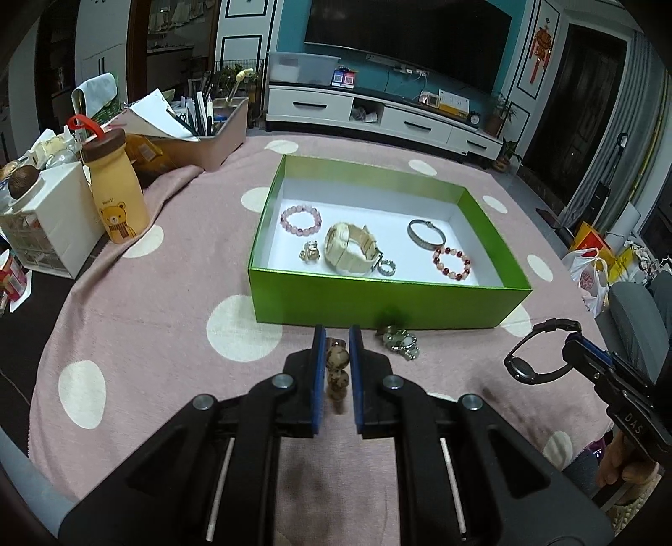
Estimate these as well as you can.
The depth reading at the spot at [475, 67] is 148 cm.
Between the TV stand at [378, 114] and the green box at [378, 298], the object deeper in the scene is the TV stand.
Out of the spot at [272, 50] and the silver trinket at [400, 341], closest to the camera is the silver trinket at [400, 341].
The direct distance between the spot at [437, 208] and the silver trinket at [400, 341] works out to 24 cm.
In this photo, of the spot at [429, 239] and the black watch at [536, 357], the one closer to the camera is the black watch at [536, 357].
